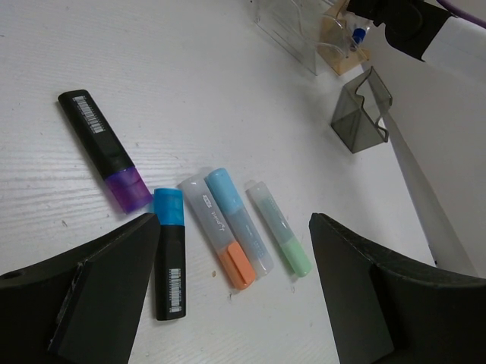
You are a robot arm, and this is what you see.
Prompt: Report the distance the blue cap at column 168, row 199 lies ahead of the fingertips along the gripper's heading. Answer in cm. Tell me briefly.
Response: 6.7 centimetres from the fingertips.

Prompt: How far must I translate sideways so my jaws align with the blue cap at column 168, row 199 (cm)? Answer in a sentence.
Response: It's 5.9 centimetres to the left.

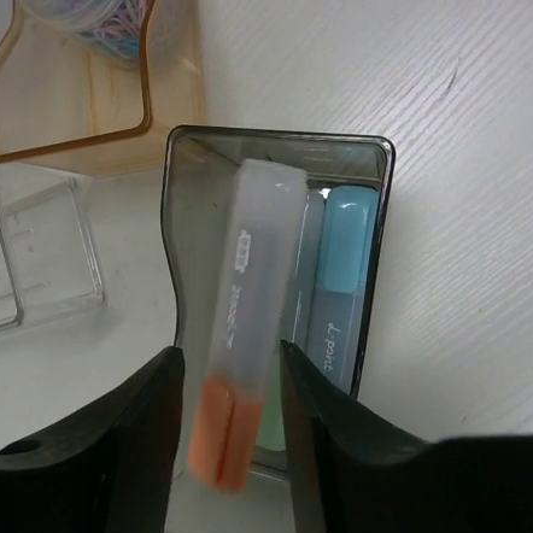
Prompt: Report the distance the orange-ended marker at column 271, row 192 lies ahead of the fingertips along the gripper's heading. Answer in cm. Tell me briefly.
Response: 4.7 centimetres from the fingertips.

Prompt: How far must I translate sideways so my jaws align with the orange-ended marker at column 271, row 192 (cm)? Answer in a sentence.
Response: It's 1.3 centimetres to the right.

